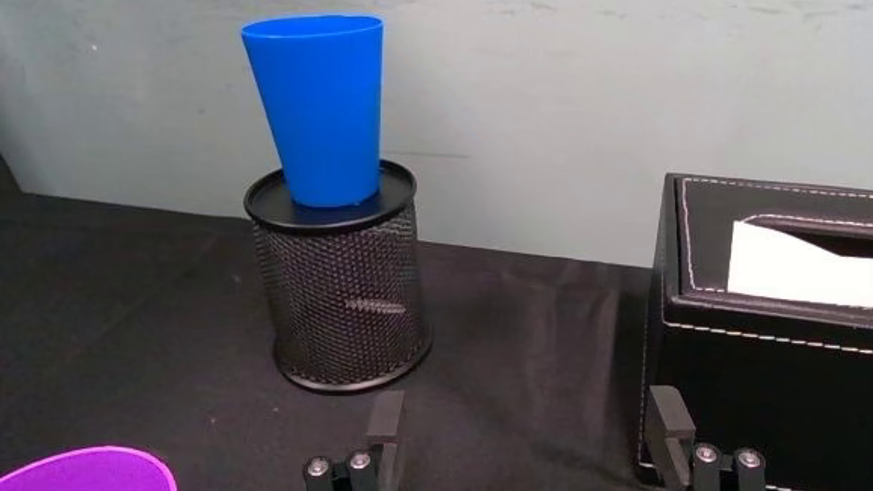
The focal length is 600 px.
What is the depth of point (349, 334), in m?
0.29
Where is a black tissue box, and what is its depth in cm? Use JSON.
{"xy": [848, 395], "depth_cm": 20.9}
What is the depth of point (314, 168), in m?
0.27
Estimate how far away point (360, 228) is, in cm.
26.5
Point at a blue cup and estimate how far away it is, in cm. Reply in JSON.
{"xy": [317, 64], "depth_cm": 24.6}
